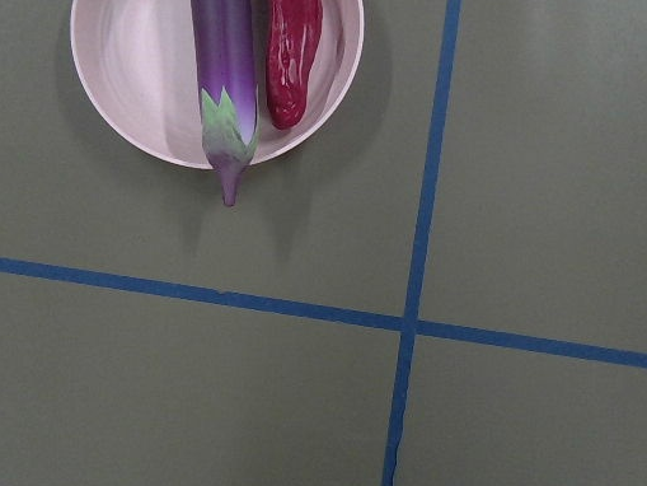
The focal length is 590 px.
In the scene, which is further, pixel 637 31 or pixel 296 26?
pixel 637 31

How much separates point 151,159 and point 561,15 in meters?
0.315

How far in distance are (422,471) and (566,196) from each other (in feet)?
0.716

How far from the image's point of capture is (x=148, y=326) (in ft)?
1.358

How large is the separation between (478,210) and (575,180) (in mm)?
72

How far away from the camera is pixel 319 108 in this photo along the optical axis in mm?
411

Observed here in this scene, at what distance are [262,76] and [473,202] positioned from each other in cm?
17.6

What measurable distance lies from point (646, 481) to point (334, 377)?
227 mm

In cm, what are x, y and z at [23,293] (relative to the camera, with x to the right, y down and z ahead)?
(-21.5, 3.6, 41.4)

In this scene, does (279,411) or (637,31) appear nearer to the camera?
(279,411)

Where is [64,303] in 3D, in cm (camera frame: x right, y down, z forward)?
(-18.5, 4.3, 41.4)

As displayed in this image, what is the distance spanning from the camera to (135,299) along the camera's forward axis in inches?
16.35

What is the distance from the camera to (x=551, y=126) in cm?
43.1

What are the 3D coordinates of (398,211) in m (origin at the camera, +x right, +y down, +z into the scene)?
(0.053, -0.022, 0.424)

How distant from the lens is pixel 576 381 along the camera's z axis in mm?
416

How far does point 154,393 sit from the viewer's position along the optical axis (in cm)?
41.0

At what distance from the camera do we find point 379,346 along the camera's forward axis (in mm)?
416

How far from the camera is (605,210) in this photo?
42.6 cm

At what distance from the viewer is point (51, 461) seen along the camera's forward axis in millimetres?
405

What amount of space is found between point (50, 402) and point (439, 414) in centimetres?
27.4
